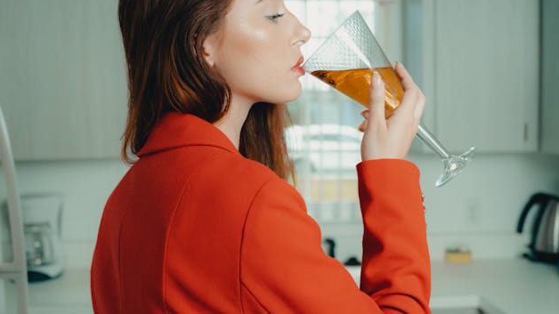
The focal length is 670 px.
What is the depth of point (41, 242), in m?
2.547
